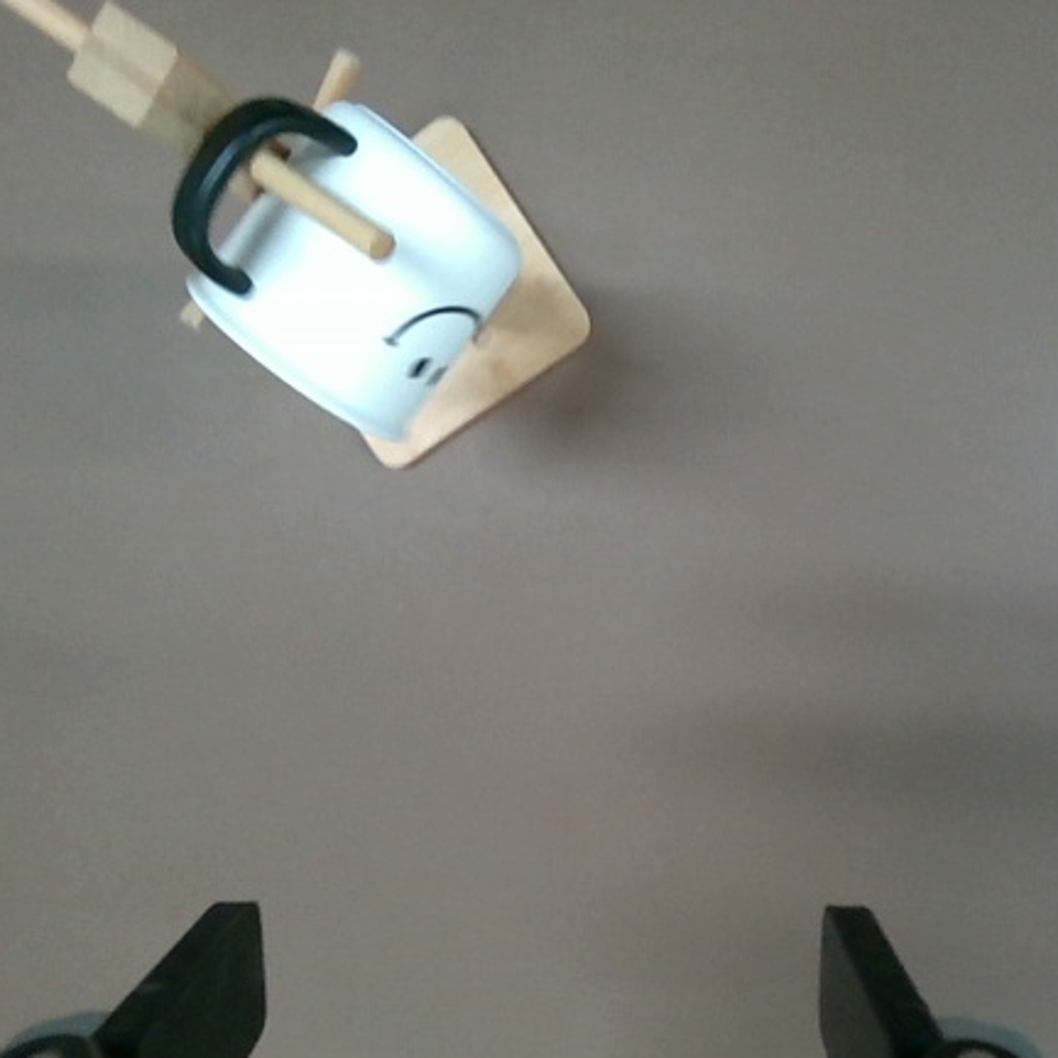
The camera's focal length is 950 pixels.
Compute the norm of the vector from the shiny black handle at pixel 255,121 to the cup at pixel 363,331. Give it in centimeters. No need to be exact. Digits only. 7
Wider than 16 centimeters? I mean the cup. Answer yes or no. No
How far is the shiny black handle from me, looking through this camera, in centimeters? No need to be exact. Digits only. 28
